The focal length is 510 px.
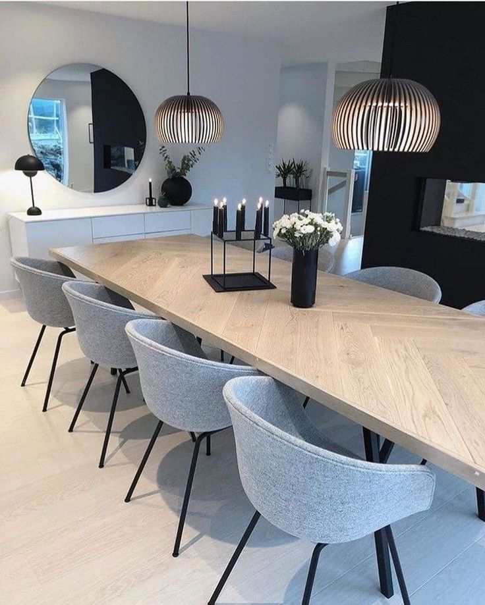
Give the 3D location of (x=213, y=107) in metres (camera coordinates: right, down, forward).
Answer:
(-0.17, -1.14, 2.98)

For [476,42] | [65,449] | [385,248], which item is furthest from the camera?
[385,248]

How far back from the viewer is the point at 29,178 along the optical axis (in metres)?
4.44

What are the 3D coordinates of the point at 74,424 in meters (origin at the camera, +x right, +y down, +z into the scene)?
(-0.85, 0.62, 2.57)

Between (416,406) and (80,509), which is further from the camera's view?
(80,509)

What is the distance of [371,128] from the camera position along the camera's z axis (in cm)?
199

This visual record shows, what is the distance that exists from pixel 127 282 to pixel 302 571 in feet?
4.92

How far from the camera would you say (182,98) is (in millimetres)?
2922

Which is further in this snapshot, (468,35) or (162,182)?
(162,182)

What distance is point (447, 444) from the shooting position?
124cm

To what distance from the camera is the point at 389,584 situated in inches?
66.7

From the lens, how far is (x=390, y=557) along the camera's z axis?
183 centimetres

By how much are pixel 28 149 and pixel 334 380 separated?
3.94 meters

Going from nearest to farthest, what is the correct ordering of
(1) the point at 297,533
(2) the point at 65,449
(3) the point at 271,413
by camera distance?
1. (1) the point at 297,533
2. (3) the point at 271,413
3. (2) the point at 65,449

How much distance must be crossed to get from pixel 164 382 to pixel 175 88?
13.9 ft

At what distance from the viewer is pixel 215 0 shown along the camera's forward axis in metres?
3.98

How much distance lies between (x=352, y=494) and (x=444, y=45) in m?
3.85

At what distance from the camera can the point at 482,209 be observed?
4219 millimetres

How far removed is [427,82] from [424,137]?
7.97 ft

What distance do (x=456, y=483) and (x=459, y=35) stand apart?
3.27 m

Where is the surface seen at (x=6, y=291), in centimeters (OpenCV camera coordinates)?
(-216, -10, 464)

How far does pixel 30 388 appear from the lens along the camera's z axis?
117 inches

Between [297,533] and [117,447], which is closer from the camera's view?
[297,533]
